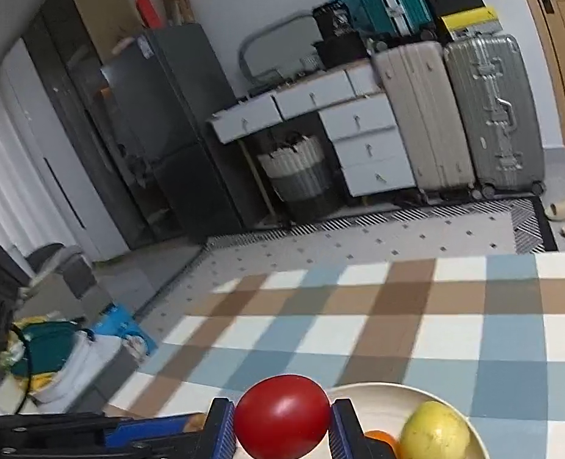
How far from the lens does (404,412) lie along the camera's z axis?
25.1cm

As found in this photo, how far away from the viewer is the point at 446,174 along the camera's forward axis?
5.353 ft

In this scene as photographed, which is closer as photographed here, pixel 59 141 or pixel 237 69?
pixel 237 69

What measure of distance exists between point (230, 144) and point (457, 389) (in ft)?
6.945

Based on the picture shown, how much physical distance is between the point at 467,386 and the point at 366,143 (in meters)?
1.605

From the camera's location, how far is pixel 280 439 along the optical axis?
0.103 metres

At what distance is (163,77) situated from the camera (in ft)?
6.461

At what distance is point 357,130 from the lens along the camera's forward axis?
1739 millimetres

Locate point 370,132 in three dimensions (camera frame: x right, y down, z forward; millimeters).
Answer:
(411, -474, 1720)

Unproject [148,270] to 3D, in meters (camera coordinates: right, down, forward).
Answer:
(-0.943, 0.262, 2.520)

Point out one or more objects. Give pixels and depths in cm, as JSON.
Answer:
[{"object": "red tomato", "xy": [283, 426], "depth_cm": 10.4}]

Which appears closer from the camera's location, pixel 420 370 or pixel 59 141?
pixel 420 370

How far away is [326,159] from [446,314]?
1730 millimetres

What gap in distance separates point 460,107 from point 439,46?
11.39 inches

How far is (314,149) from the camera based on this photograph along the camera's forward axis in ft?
6.427

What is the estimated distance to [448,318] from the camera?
35.2 centimetres

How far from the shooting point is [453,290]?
38.8 cm

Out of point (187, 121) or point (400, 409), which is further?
point (187, 121)
